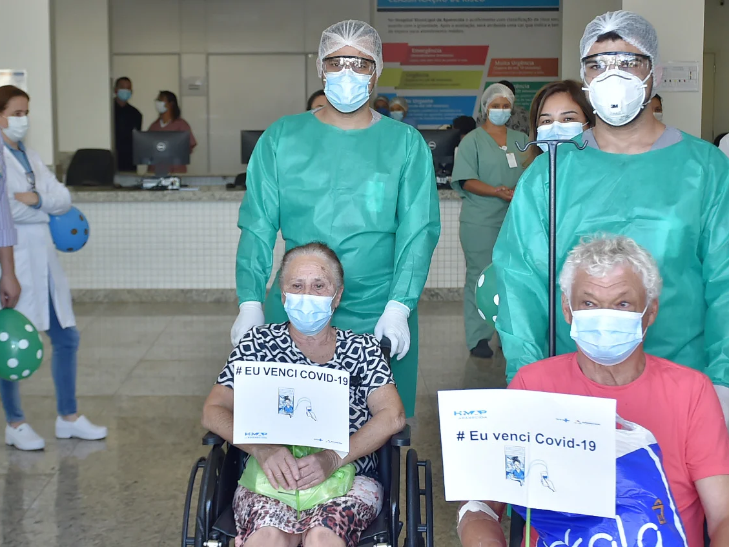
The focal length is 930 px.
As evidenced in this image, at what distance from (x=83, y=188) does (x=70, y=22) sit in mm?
3233

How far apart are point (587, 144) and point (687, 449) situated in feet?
2.42

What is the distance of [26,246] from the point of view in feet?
12.1

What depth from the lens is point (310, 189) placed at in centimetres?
252

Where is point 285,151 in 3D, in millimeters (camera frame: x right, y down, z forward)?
(-216, -334, 2535)

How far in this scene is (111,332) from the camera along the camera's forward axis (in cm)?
601

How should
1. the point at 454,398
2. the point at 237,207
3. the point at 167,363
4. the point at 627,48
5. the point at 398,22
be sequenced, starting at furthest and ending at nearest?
the point at 398,22 → the point at 237,207 → the point at 167,363 → the point at 627,48 → the point at 454,398

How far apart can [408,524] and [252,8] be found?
9211mm

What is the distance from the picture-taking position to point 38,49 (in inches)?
255

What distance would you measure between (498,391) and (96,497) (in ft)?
7.24

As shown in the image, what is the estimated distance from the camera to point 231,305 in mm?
6941

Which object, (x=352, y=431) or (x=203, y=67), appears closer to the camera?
(x=352, y=431)

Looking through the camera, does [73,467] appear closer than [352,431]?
No

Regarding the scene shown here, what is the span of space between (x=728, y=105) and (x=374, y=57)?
10.9 metres

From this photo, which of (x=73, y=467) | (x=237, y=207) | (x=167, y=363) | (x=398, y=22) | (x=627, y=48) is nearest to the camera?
(x=627, y=48)

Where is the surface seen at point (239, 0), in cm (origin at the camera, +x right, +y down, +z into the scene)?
(-139, -303, 1029)

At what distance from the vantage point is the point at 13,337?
324cm

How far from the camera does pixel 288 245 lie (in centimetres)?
264

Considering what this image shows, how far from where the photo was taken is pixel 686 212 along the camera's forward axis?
6.48 feet

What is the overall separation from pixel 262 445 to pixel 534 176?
0.86m

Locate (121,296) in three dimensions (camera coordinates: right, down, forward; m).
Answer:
(-1.84, 0.18, 6.98)

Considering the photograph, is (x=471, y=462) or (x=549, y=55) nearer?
(x=471, y=462)

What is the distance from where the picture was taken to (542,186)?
6.77ft
